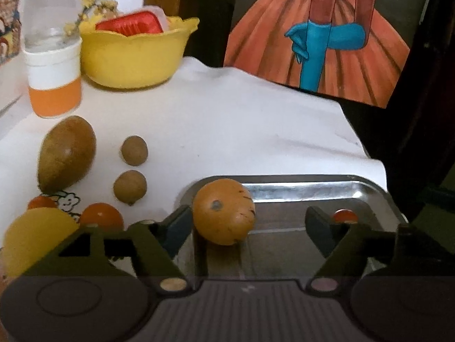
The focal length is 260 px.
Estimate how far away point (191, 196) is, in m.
0.207
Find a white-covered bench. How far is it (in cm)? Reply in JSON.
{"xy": [233, 129], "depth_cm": 33.0}
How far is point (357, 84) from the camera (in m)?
0.789
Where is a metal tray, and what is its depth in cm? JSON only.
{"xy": [316, 186], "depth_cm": 24.4}
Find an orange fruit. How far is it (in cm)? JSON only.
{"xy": [224, 211], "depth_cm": 17.0}
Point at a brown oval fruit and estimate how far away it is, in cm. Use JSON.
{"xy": [67, 152], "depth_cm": 17.4}
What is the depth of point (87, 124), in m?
0.200
